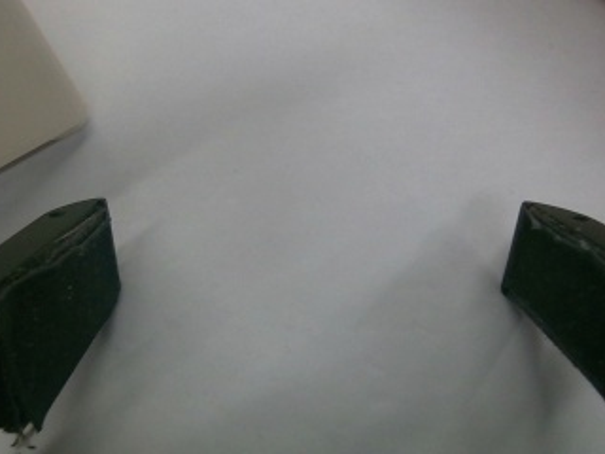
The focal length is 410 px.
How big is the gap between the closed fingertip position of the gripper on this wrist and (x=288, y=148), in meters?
0.03

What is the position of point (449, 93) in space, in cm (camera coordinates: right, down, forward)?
(4.4, -4.0, 12.6)

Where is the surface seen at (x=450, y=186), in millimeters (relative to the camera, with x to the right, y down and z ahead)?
(40, -11, 113)

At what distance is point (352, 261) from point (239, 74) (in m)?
0.07

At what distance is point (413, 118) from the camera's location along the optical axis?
0.398 feet

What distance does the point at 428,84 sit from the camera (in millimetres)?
127

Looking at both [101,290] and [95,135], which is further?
[95,135]

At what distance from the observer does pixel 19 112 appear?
0.360ft

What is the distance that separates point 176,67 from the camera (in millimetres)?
122

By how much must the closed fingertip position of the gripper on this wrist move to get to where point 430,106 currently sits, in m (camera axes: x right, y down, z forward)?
(0.033, -0.038, 0.012)

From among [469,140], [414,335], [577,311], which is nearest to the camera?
[577,311]

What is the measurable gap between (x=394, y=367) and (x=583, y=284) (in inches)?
1.62

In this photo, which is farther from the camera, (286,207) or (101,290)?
(286,207)

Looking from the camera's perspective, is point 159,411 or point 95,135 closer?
point 159,411

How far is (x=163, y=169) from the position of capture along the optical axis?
10.8cm

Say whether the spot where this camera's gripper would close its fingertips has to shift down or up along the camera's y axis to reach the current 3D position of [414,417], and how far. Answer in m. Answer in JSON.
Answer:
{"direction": "down", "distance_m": 0.039}

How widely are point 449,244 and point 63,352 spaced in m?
0.09

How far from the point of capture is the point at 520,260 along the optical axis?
8.6 cm

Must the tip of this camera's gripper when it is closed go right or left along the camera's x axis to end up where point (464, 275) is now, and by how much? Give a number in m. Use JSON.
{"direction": "right", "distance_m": 0.035}

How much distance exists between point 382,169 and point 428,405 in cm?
6.0

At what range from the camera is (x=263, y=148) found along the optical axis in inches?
4.45

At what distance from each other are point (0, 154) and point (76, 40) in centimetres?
4.4

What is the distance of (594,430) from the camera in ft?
0.27

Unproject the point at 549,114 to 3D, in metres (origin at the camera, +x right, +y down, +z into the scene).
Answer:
(0.074, -0.034, 0.126)

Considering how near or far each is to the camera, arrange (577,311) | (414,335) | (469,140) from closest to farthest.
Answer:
(577,311) < (414,335) < (469,140)

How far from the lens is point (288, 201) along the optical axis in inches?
4.22

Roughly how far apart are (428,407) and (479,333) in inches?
0.84
